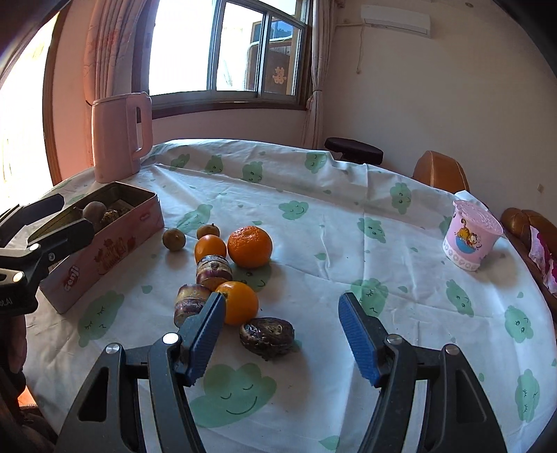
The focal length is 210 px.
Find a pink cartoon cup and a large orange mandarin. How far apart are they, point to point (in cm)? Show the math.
Pink cartoon cup: pixel (463, 252), depth ≈ 23.6 cm
Large orange mandarin: pixel (250, 244), depth ≈ 20.3 cm
Gap in the image plane ≈ 30.6 cm
Depth gap = 23.6 − 20.3 = 3.3 cm
Total distance = √(gap in the image plane² + depth gap²) = √(30.6² + 3.3²) = 30.8 cm
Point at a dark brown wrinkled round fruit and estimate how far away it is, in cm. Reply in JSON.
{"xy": [173, 238], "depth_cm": 21.7}
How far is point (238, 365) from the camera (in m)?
0.14
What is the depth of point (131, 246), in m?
0.21
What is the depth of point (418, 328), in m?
0.17
